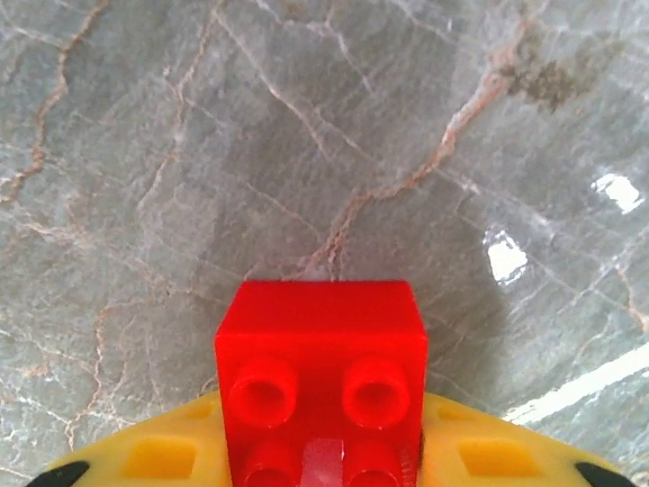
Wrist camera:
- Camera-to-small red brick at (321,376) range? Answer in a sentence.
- In this image, the depth of the small red brick at (321,376) is roughly 66 mm.
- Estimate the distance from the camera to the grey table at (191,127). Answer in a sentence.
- The image puts the grey table at (191,127) at a depth of 73 mm.
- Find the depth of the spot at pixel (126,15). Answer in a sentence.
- The spot at pixel (126,15) lies at roughly 67 mm from the camera.
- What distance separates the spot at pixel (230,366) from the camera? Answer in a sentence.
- The distance between the lens and the spot at pixel (230,366) is 66 mm.
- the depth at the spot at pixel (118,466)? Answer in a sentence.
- From the look of it, the spot at pixel (118,466) is 62 mm from the camera.
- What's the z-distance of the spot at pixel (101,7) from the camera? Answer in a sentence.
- The spot at pixel (101,7) appears at a camera distance of 67 mm.
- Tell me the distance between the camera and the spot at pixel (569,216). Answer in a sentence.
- From the look of it, the spot at pixel (569,216) is 74 mm from the camera.
